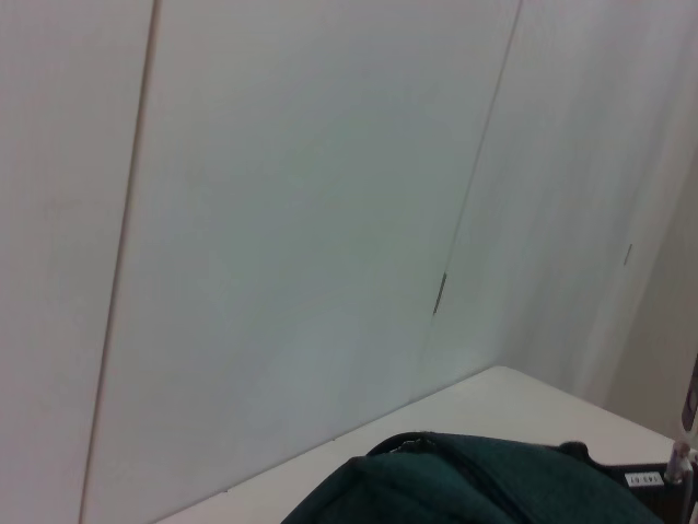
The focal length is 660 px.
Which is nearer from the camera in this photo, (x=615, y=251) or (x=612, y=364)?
(x=615, y=251)

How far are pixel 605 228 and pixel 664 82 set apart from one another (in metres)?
0.25

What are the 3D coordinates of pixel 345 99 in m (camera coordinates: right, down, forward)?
(-0.003, -0.107, 0.440)

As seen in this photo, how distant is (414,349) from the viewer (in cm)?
67.1

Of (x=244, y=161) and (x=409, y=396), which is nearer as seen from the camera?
(x=244, y=161)

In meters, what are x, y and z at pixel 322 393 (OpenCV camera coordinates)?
(-0.022, 0.109, 0.553)

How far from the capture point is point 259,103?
38.0 cm

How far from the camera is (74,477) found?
36.6 cm

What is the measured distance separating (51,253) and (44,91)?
0.07 m

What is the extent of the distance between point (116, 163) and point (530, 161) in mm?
529

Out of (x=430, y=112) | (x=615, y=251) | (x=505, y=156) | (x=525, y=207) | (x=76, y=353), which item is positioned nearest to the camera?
(x=76, y=353)

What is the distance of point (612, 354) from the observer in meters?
1.57

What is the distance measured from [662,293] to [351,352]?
1272mm

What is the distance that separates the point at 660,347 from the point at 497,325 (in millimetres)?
969

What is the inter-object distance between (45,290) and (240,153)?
5.08 inches

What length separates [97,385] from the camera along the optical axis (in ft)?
1.17

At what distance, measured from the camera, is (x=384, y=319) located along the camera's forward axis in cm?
59.4

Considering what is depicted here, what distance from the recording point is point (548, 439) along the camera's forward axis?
0.73 metres

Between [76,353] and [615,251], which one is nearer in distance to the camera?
[76,353]

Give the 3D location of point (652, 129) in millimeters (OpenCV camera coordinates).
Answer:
(500, -218, 1116)

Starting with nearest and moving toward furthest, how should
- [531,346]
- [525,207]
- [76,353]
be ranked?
[76,353] < [525,207] < [531,346]

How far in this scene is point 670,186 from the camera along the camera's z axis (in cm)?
140.4

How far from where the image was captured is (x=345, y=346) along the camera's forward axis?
1.819 feet
